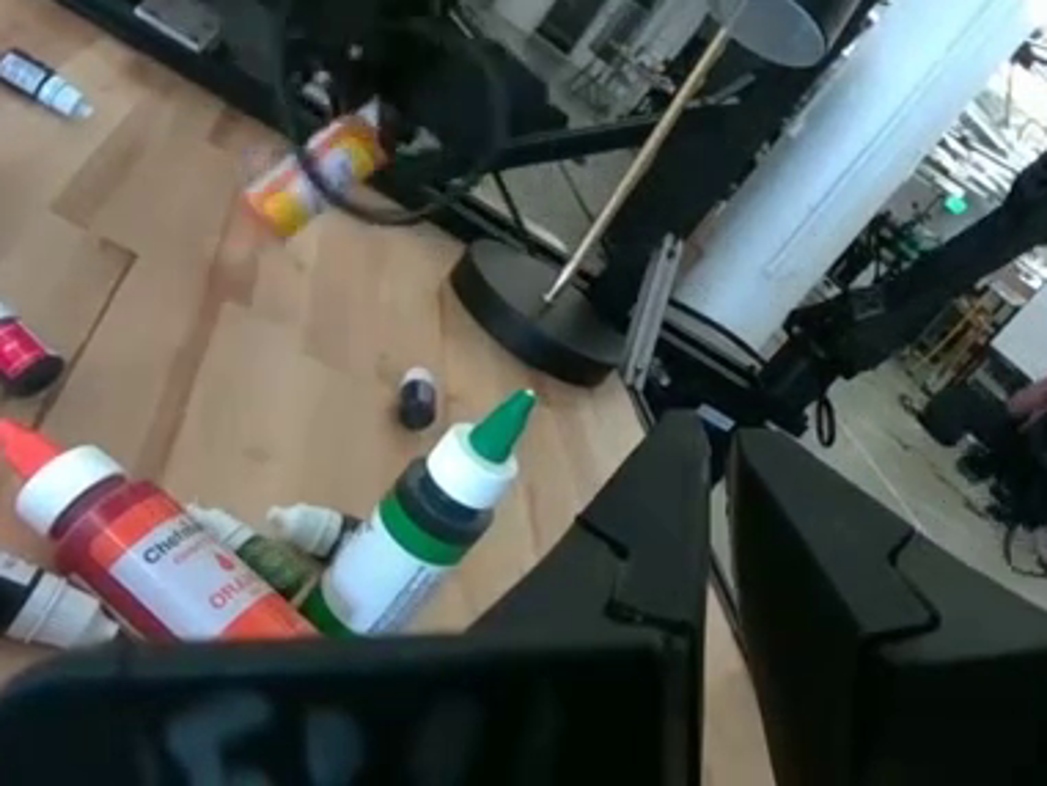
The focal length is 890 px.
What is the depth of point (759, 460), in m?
0.091
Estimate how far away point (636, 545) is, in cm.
7.1
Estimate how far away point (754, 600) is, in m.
0.088
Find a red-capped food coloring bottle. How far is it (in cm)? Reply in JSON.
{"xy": [17, 358], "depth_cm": 24.5}
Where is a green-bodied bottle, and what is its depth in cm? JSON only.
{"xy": [427, 523], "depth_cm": 22.9}
